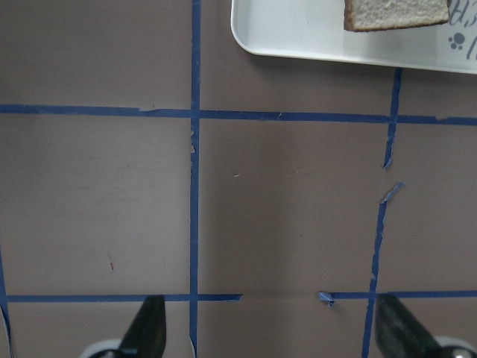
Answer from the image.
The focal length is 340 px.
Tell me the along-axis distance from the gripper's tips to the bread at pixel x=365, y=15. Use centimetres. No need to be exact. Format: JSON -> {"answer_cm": 23}
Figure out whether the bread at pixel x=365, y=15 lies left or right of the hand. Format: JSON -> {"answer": "right"}
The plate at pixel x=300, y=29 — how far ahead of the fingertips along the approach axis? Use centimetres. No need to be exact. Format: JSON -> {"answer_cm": 29}
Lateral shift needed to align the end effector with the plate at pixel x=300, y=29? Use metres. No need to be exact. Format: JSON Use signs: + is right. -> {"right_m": 0.06}
